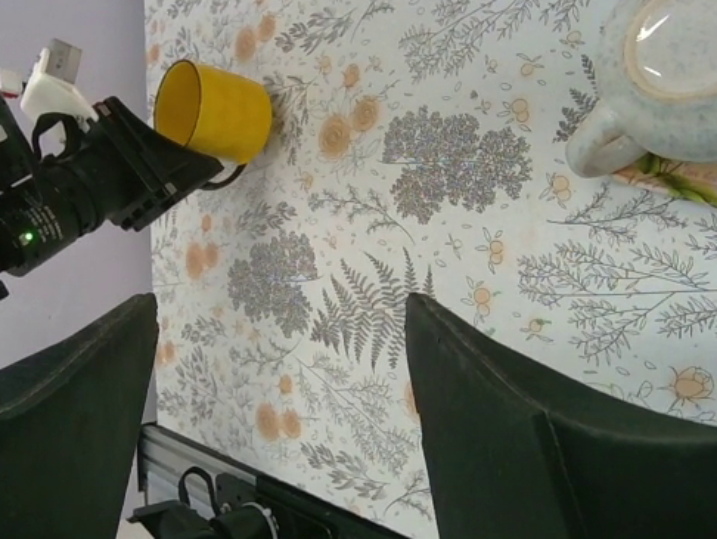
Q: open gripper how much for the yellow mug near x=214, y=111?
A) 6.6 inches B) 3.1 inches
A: B
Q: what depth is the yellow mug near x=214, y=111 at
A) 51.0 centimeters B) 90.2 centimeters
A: A
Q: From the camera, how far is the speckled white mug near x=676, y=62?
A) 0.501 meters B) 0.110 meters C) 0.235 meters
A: C
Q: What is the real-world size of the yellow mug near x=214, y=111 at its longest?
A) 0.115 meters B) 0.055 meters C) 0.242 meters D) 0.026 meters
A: A
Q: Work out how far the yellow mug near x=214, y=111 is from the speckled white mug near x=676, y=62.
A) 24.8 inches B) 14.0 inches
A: B
